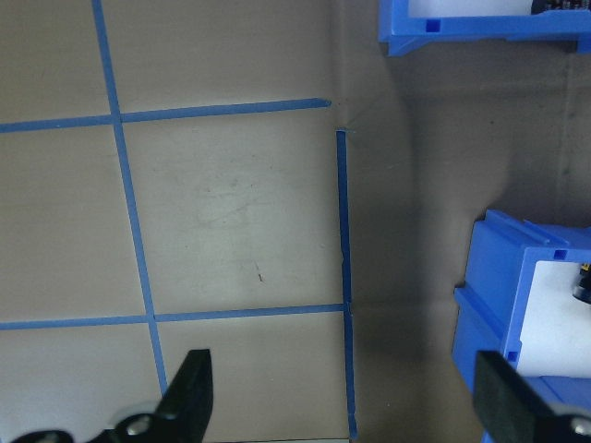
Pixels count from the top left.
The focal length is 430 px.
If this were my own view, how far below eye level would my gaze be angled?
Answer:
75 degrees
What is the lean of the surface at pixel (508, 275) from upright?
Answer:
8 degrees
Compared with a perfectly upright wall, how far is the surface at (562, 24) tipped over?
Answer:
71 degrees
